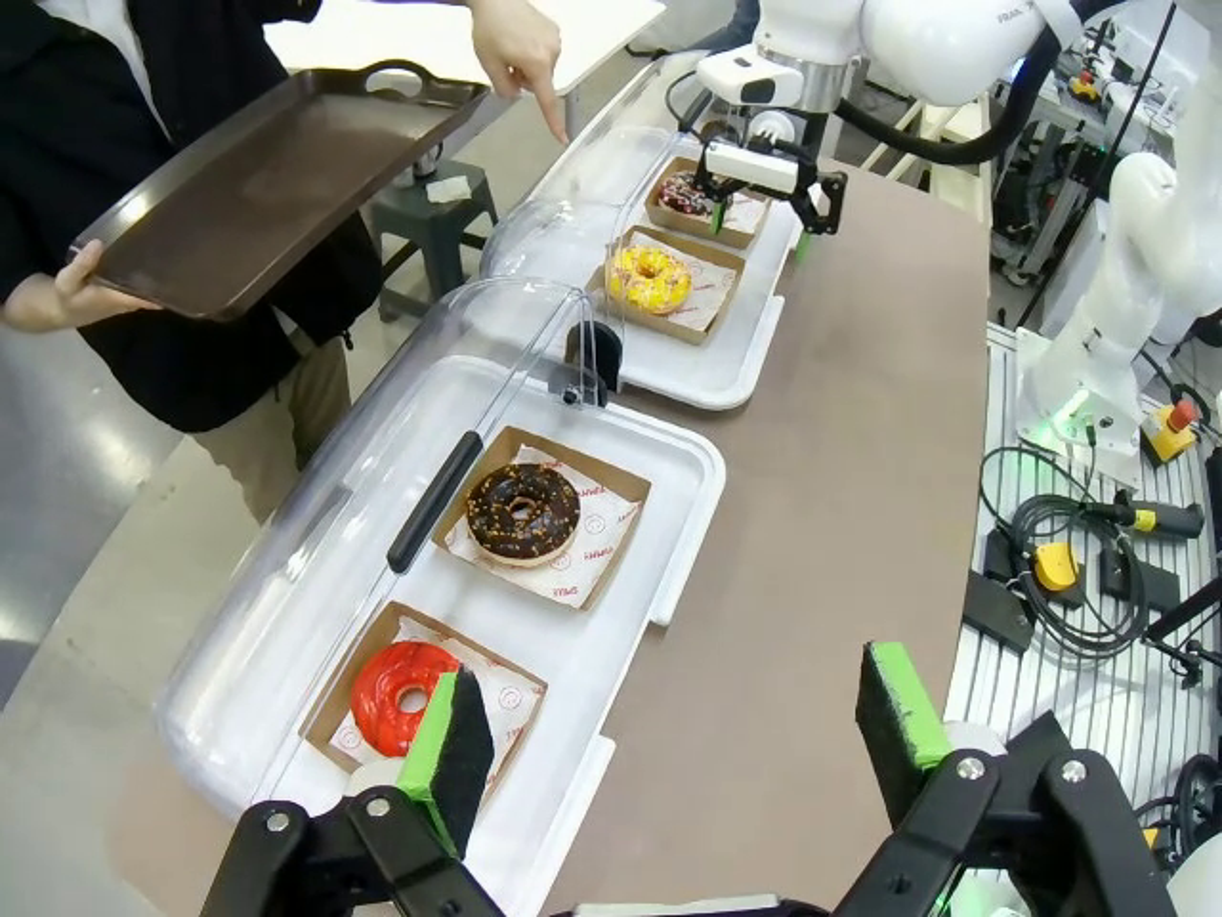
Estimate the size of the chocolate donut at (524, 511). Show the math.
True span ≈ 9.3 cm
Edge pixels: (466, 515), (579, 515)
Span in pixels = 579 - 466 = 113 px
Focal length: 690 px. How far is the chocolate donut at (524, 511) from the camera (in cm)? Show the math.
Distance from the camera = focal length · true span / span in pixels = 690 · 9.3 / 113 = 56.8 cm
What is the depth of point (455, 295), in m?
0.52
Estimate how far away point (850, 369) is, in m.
0.71
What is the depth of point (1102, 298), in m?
0.71
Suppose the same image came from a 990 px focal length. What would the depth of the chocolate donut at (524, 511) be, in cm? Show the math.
Distance from the camera = focal length · true span / span in pixels = 990 · 9.3 / 113 = 81.5 cm
